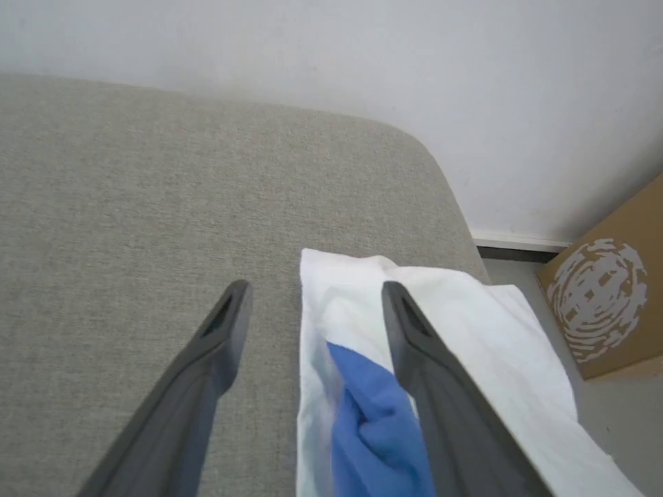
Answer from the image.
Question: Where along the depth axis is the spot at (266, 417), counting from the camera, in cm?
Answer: About 16.6 cm

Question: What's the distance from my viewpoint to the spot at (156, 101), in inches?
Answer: About 12.6 in

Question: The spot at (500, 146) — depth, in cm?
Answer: About 54.8 cm

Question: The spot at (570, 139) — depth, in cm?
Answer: About 54.8 cm

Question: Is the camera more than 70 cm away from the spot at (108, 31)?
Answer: No

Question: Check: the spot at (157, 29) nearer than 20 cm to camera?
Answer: No

